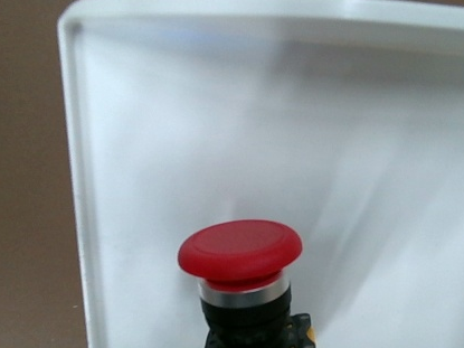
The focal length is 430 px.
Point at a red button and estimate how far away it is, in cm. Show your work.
Position in the image: (239, 256)
Edge pixels: (182, 268), (301, 242)
Span in pixels = √((301 - 182)² + (268 - 242)²) = 122 px
Real span ≈ 3.6 cm
Distance = focal length × real span / span in pixels = 430 × 3.6 / 122 = 12.7 cm
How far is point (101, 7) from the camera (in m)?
0.128
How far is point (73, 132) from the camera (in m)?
0.138
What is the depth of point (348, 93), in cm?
13.8
